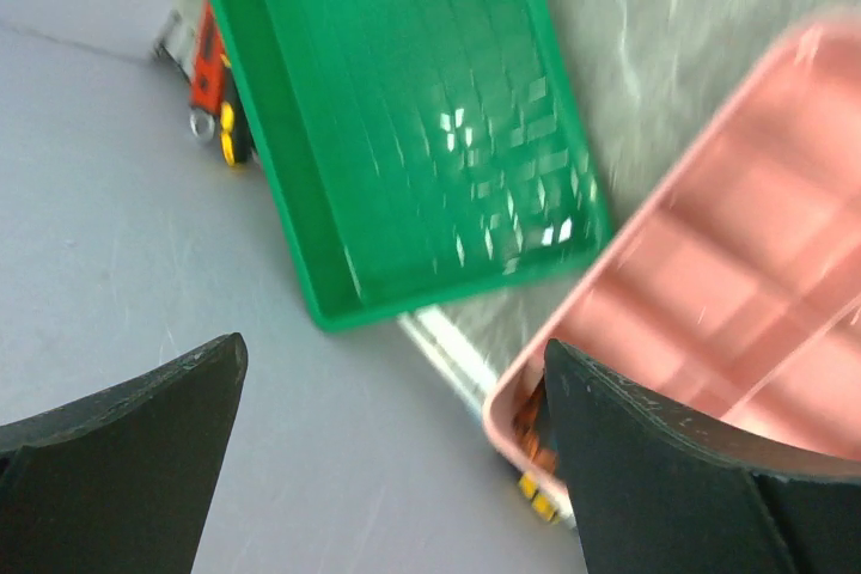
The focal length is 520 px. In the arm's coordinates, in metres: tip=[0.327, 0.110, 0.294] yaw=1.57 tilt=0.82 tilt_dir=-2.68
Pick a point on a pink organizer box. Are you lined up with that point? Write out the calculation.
Pink organizer box: at (745, 301)
Spot straight below the gripper: (550, 265)
Gap right in the image ≈ 0.119 m
Gap up in the image ≈ -0.019 m
Image right, in the arm's axes = (cos(yaw), sin(yaw)) = (cos(1.57), sin(1.57)) = (0.001, 1.000)
Image up, in the arm's axes = (-sin(yaw), cos(yaw)) = (-1.000, 0.001)
Move = gap right * image right + gap up * image up = 0.119 * (0.001, 1.000) + (-0.019) * (-1.000, 0.001) = (0.019, 0.119) m
Goal = tip + move = (0.327, 0.110) + (0.019, 0.119) = (0.346, 0.229) m
Distance to move = sqrt(0.019^2 + 0.119^2) = 0.121 m
Lined up (within 0.02 m)? 0.121 >= 0.02, so no
